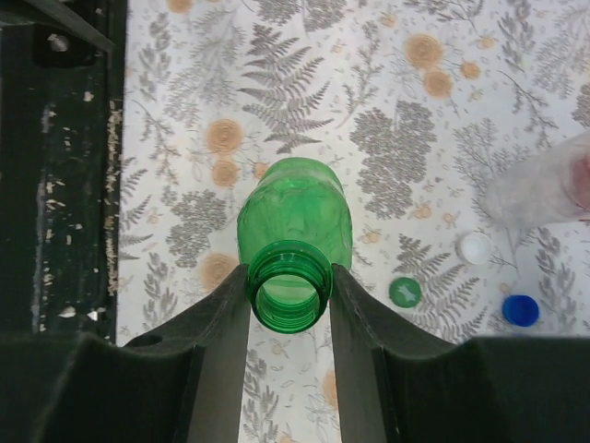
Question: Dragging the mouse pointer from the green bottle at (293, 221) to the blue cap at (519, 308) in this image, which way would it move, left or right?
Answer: right

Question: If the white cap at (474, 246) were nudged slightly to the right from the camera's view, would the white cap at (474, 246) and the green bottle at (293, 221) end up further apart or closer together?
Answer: further apart

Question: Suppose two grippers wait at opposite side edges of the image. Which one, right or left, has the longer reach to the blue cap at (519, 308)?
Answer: left

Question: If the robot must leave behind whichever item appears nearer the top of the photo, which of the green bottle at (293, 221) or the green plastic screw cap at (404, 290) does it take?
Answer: the green plastic screw cap

